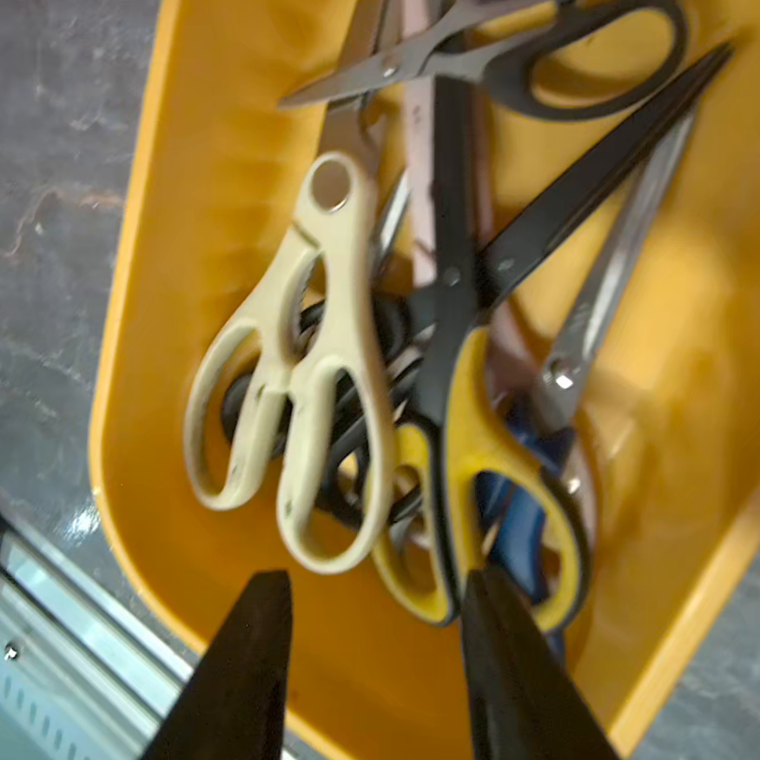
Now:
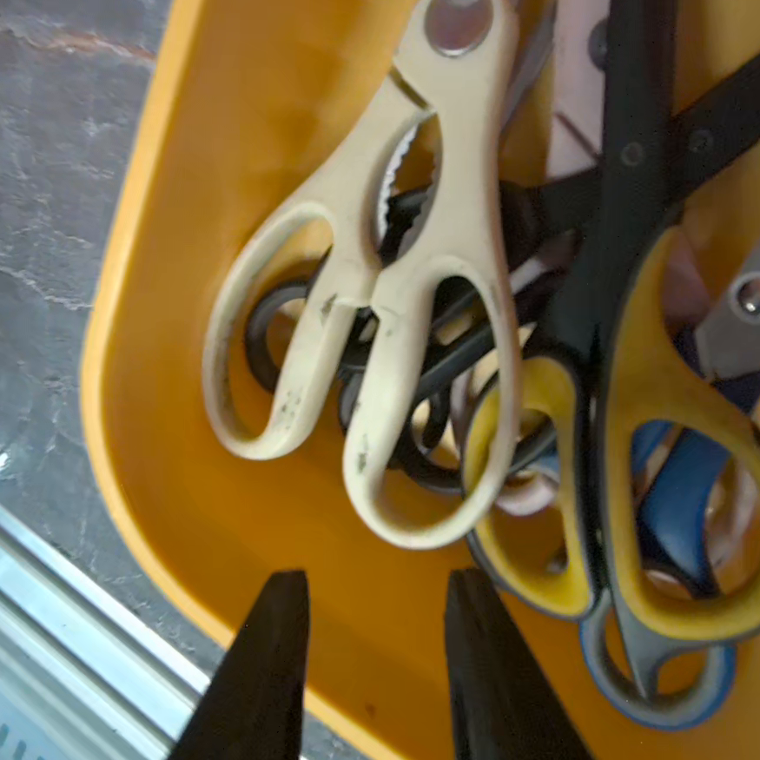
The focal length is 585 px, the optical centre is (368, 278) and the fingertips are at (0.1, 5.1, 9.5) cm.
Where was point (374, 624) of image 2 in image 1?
[305, 635]
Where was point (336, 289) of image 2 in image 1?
[265, 380]
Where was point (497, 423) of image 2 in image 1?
[374, 476]
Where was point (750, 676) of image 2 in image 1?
[569, 657]
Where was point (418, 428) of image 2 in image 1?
[347, 481]
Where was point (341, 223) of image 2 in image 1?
[266, 332]
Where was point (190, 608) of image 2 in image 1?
[175, 627]
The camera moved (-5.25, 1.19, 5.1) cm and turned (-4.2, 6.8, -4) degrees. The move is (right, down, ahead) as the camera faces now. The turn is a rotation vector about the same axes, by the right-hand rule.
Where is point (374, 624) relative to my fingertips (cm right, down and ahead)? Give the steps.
In image 1: (305, 635)
Lens distortion: small
Corrected for the turn = (305, 635) rotated by (4.2, -6.8, 4) degrees = (215, 578)
Disparity in x = 215 − 374 = -159 px
Pixels from centre = 215 − 368 = -153 px
Depth = (focal length × move right − pixels from centre × move ahead) ÷ disparity = (585 × (-5.25) − (-153) × 5.1) ÷ (-159) = (-3071.25 − (-780.3)) ÷ (-159) = -2290.95 ÷ (-159) = 14.4 cm
Right of the camera ≈ 0.2 cm
Down from the camera ≈ 7.9 cm
Offset = (right, down, depth) − fingertips = (0.2, 7.9, 14.4) − (0.1, 5.1, 9.5) = (0.1, 2.8, 4.9) cm
Between the fingers? no
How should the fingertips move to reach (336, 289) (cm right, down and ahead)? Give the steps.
In image 1: (265, 380)
Lens distortion: small
Corrected for the turn = (265, 380) rotated by (4.2, -6.8, 4) degrees = (187, 329)
Disparity in x = 187 − 336 = -149 px
Pixels from centre = 187 − 368 = -181 px
Depth = (focal length × move right − pixels from centre × move ahead) ÷ disparity = (585 × (-5.25) − (-181) × 5.1) ÷ (-149) = (-3071.25 − (-923.1)) ÷ (-149) = -2148.15 ÷ (-149) = 14.4 cm
Right of the camera = (x − centre x) × depth ÷ focal length = (336 − 368) × 14.4 ÷ 585 = -0.8 cm
Down from the camera = (y − centre y) × depth ÷ focal length = (289 − 278) × 14.4 ÷ 585 = 0.3 cm
Offset = (right, down, depth) − fingertips = (-0.8, 0.3, 14.4) − (0.1, 5.1, 9.5) = (-0.9, -4.8, 4.9) cm
Between the fingers? no
